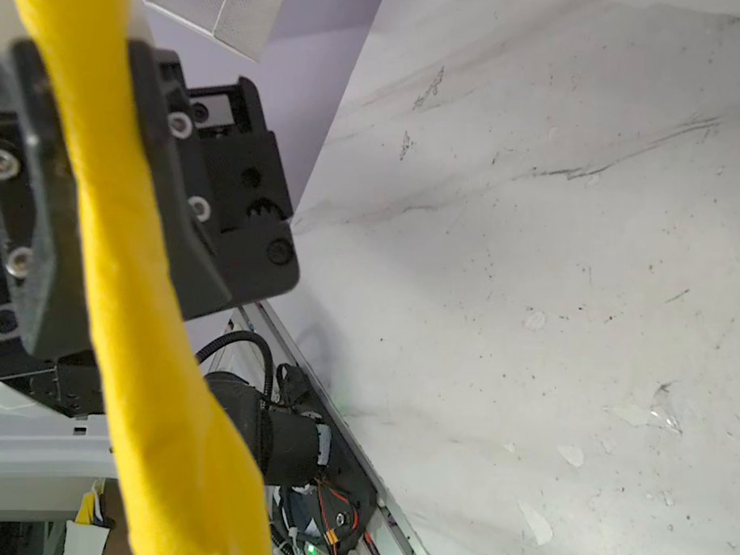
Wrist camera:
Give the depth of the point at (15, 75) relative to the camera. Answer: About 2.9 in.
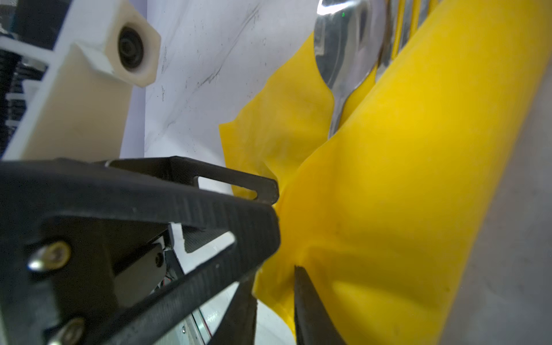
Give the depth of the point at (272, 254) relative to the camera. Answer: About 2.5 in.
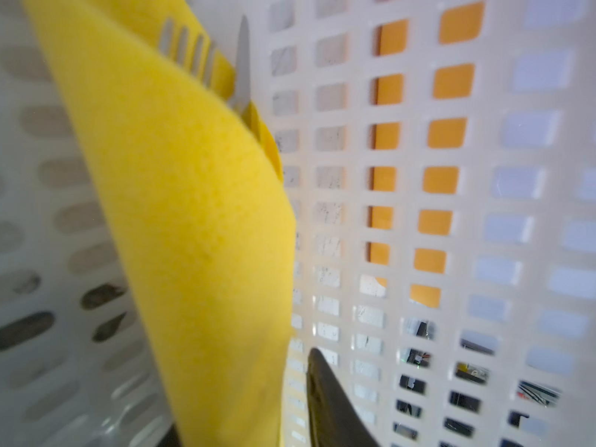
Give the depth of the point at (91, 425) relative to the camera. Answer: About 2.5 in.
